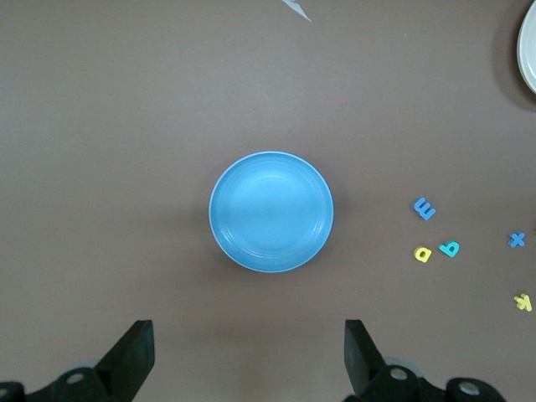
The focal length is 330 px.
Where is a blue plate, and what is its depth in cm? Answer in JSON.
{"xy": [270, 208], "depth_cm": 53.5}
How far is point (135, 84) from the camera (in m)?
0.497
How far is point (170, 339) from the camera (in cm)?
57.6
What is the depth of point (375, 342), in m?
0.590
